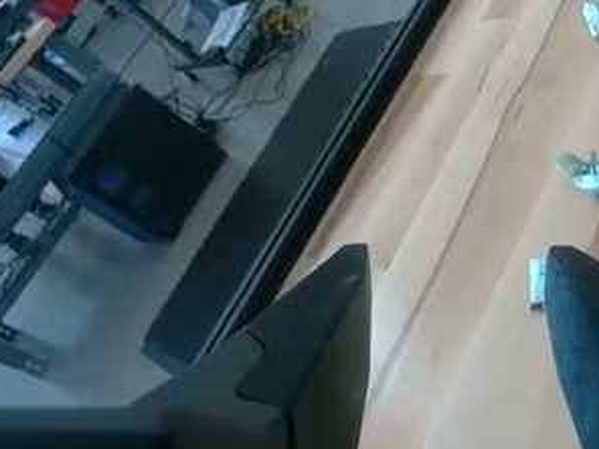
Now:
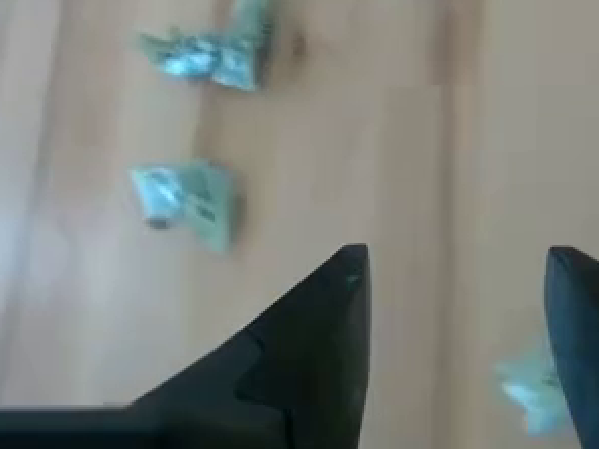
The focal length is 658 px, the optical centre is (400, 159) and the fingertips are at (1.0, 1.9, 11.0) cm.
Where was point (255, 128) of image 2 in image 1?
out of view
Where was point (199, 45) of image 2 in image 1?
out of view
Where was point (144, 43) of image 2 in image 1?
[566, 159]
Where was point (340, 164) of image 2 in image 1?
out of view
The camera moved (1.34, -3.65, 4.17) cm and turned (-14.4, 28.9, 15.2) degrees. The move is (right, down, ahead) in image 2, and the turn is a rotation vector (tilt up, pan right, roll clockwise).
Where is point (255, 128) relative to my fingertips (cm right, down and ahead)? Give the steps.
Match in image 1: out of view, so can't triangulate
Estimated depth ≈ 28.3 cm
Right of the camera = (x - centre x) × depth / focal length = (255 - 400) × 28.3 / 658 = -6.2 cm
Down from the camera = (y - centre y) × depth / focal length = (128 - 159) × 28.3 / 658 = -1.3 cm
Offset = (right, down, depth) - fingertips = (-6.2, -1.3, 28.3) - (1.0, 1.9, 11.0) = (-7.2, -3.2, 17.3) cm
Would the fingertips close on that exact spot? no
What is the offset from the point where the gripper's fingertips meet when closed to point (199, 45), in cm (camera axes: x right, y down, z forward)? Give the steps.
Match in image 1: out of view, so can't triangulate
Estimated depth ≈ 29.0 cm
Right of the camera = (x - centre x) × depth / focal length = (199 - 400) × 29.0 / 658 = -8.9 cm
Down from the camera = (y - centre y) × depth / focal length = (45 - 159) × 29.0 / 658 = -5.0 cm
Offset = (right, down, depth) - fingertips = (-8.9, -5.0, 29.0) - (1.0, 1.9, 11.0) = (-9.9, -6.9, 18.0) cm
Would the fingertips close on that exact spot? no
